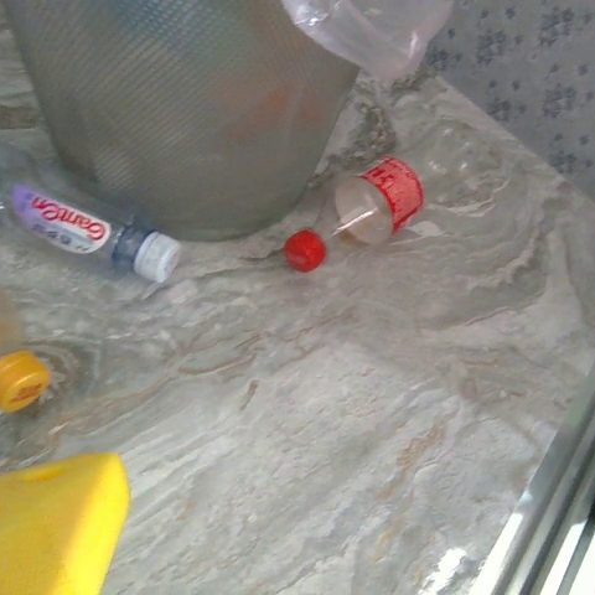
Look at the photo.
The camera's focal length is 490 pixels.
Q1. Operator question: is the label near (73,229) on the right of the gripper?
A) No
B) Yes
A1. A) No

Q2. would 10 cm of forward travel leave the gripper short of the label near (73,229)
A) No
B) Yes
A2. B) Yes

